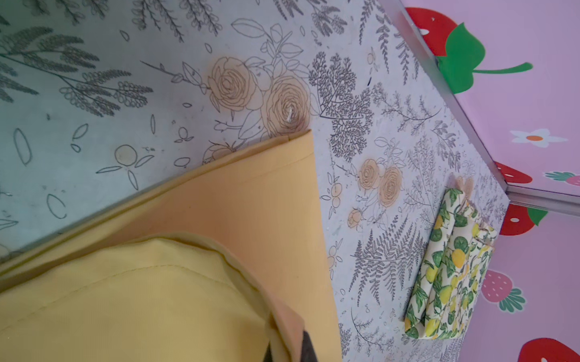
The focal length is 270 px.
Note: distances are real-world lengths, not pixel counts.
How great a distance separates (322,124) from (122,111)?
121mm

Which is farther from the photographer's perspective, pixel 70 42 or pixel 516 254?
pixel 516 254

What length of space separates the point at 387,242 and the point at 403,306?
11.2cm

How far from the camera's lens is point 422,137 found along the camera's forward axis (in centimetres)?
28.3

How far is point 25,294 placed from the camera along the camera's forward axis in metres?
0.10

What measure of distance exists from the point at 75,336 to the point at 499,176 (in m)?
0.63

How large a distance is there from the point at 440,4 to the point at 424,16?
1.7 cm

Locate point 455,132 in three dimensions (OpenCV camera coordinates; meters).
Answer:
(0.203, -0.055, 0.330)

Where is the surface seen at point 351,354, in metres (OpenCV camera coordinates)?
(0.065, 0.172, 0.278)

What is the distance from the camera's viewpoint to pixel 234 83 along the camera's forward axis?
147 millimetres

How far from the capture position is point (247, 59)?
14.9 centimetres

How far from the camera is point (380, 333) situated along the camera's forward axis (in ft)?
1.01

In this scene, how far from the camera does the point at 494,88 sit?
305mm

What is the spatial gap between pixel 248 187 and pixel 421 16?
21.7 centimetres

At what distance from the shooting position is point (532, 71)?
260mm

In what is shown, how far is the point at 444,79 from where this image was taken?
0.31 m

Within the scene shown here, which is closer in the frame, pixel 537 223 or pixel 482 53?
pixel 482 53

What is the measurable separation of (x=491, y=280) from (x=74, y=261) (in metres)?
0.73

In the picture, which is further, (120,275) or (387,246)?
(387,246)

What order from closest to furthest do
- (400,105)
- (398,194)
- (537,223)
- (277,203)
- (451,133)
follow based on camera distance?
(277,203), (400,105), (398,194), (451,133), (537,223)

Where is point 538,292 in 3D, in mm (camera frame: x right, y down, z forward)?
(493, 208, 521)

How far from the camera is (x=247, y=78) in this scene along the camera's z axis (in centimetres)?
15.1

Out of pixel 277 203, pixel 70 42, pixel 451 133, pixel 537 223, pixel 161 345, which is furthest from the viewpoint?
pixel 537 223
